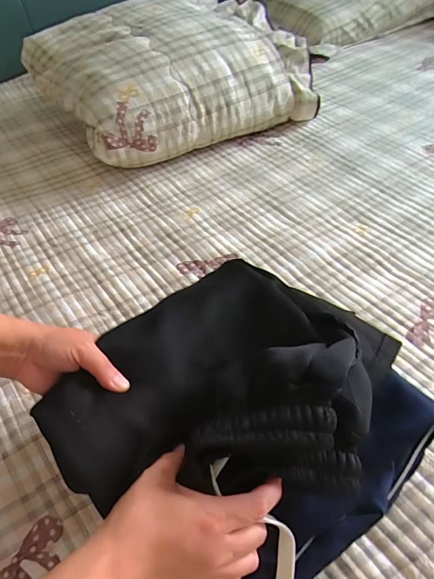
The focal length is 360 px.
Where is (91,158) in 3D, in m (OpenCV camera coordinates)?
(-0.277, -0.278, 0.808)

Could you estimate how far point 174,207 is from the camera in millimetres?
697

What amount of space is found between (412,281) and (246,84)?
502 mm

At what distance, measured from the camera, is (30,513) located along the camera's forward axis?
0.347m

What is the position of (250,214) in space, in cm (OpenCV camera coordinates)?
(5.9, -13.1, 68.3)

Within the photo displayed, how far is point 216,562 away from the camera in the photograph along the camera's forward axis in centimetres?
21.4

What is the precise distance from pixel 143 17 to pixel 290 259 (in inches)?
22.79

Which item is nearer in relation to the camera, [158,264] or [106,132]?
[158,264]

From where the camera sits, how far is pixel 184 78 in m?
0.720

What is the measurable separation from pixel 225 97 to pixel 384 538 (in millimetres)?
759

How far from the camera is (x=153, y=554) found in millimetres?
201

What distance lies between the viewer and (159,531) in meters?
0.209

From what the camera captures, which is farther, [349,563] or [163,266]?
[163,266]

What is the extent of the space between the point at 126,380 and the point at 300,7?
3.991 feet

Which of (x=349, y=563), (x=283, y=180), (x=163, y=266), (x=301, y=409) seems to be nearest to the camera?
(x=301, y=409)

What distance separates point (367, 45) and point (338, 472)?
1.259 m

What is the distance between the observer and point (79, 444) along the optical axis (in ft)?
0.918

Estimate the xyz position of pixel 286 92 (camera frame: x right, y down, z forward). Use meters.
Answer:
(0.142, -0.401, 0.820)

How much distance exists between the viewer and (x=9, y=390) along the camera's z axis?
1.472 feet

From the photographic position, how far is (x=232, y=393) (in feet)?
0.924

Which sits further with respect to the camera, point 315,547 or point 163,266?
point 163,266

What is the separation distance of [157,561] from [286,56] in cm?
90.6

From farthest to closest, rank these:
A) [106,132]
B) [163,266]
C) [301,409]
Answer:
1. [106,132]
2. [163,266]
3. [301,409]
